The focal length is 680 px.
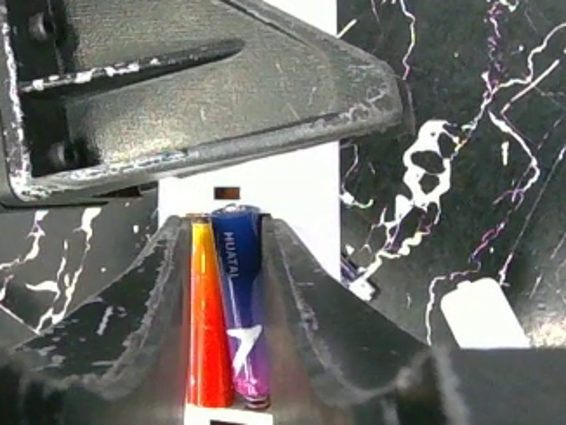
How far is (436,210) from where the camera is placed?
1.091ft

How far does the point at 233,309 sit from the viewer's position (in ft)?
0.50

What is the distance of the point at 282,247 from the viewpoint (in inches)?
5.03

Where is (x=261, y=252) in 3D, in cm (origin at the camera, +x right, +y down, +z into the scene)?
(-0.5, 0.9, 15.3)

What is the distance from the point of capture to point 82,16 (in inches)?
6.00

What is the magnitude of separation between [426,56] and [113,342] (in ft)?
0.95

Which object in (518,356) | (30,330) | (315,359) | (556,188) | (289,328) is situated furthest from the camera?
(30,330)

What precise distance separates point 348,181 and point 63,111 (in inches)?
8.33

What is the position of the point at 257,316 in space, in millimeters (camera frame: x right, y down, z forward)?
(-6, 23, 154)

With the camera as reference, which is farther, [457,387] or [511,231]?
[511,231]

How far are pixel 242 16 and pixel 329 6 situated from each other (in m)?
0.03

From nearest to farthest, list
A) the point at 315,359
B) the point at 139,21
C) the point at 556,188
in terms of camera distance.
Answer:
1. the point at 315,359
2. the point at 139,21
3. the point at 556,188

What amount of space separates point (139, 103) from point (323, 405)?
0.10 meters

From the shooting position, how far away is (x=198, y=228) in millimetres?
156

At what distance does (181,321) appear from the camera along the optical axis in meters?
0.14

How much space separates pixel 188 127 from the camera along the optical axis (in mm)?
147

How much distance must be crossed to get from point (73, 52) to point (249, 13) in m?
0.04

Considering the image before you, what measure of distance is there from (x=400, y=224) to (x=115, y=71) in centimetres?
21.9

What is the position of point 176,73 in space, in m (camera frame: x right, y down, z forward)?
(-0.024, -0.031, 0.147)

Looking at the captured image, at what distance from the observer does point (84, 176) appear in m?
0.14

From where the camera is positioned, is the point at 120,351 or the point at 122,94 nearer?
the point at 120,351

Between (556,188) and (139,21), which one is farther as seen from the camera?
(556,188)

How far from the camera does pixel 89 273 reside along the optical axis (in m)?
0.39
